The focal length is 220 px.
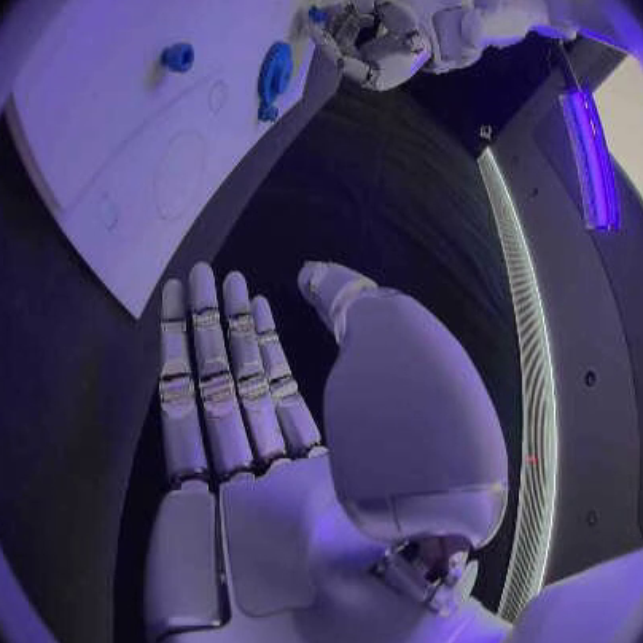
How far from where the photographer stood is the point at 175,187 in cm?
13.8

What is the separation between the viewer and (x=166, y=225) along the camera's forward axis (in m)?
0.146

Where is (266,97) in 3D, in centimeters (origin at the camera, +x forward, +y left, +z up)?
(18.9, 6.4, 20.3)

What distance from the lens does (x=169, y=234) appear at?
0.156 m

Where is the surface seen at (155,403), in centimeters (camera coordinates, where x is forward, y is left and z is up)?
(21.1, 20.7, -7.9)

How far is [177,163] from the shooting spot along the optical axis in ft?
0.418

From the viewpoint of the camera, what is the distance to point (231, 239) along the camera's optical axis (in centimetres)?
31.0

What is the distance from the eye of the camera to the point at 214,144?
16.1 centimetres

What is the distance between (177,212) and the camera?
0.155 m

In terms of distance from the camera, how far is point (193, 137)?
13.0cm

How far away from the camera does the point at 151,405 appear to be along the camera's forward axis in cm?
20.7

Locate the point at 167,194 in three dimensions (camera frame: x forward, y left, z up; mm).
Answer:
(133, 122, 81)
